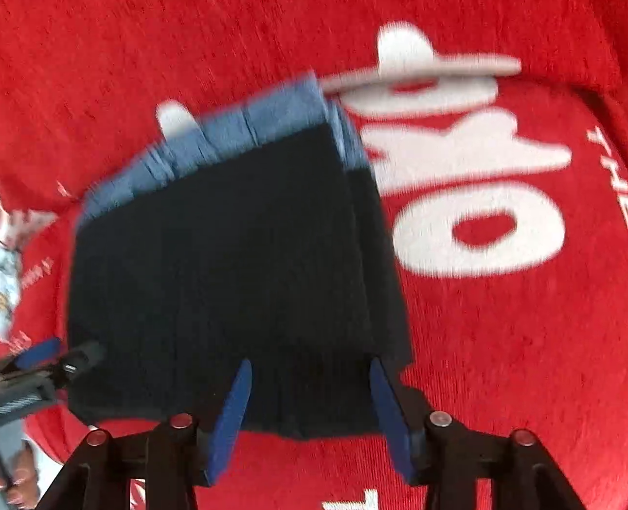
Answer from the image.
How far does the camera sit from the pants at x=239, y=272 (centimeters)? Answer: 16.5cm, roughly.
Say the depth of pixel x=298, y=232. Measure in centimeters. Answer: 16.1cm, roughly.
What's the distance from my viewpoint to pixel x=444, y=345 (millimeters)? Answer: Close to 171mm.
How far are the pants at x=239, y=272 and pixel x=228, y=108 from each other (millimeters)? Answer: About 164mm, straight-line.
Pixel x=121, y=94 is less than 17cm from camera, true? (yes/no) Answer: No.
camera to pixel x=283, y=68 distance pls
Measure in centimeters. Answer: Its depth is about 21.1cm.
